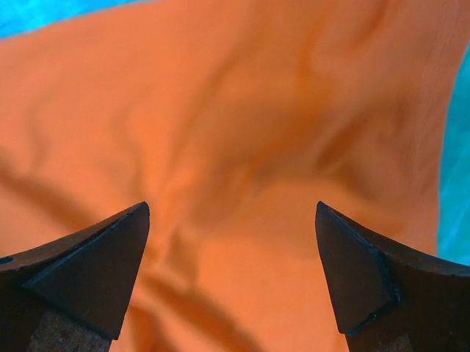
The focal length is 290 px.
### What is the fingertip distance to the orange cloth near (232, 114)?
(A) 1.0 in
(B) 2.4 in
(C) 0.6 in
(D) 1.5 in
B

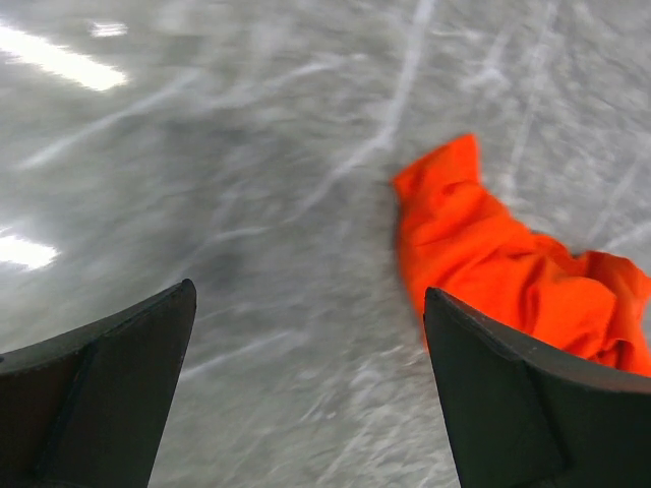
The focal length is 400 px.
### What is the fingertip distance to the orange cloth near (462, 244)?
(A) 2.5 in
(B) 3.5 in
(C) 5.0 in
C

